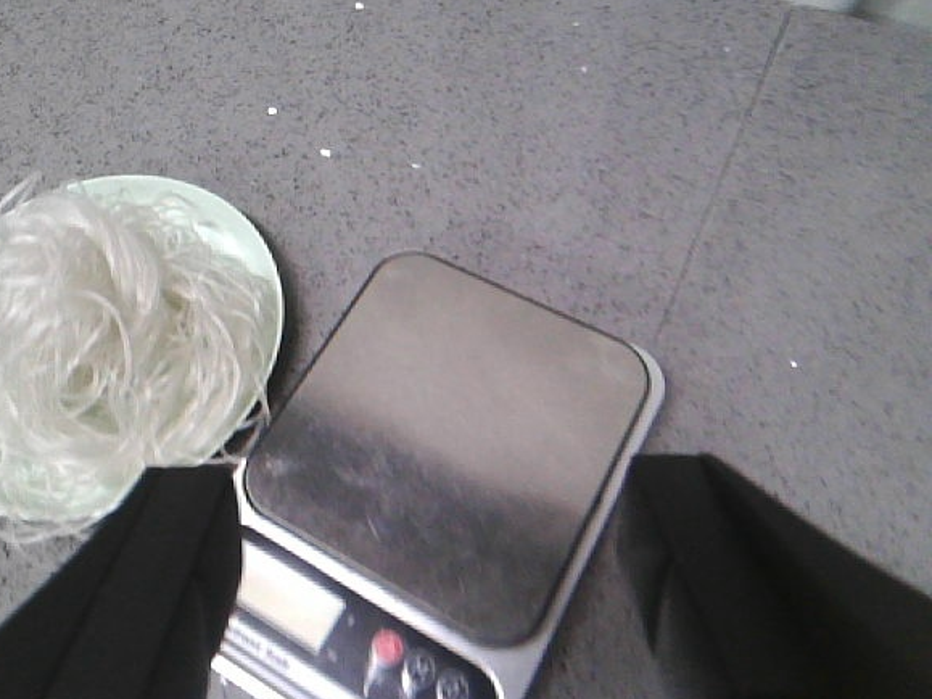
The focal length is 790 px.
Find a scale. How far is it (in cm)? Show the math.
Pixel: (428, 490)
Edges: (264, 439), (575, 583)
Span in pixels = √((575 - 264)² + (583 - 439)²) = 343 px
Physical span ≈ 14.2 cm
Distance = focal length · physical span / span in pixels = 790 · 14.2 / 343 = 32.7 cm
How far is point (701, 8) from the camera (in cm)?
49.4
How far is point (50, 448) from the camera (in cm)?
34.6
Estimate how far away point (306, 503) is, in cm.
33.1
